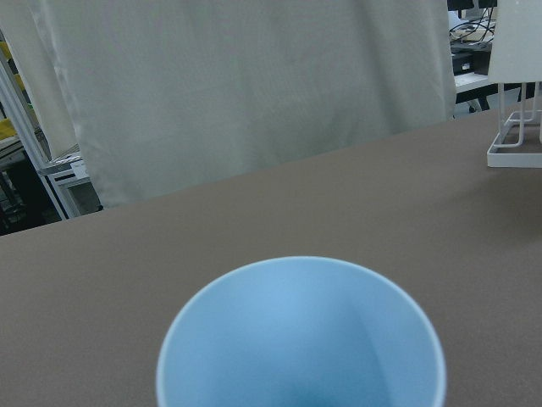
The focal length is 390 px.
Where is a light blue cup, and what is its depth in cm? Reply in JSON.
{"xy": [289, 331], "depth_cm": 15.9}
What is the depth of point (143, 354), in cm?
26.3
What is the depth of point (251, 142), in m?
1.123
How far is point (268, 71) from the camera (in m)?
1.063
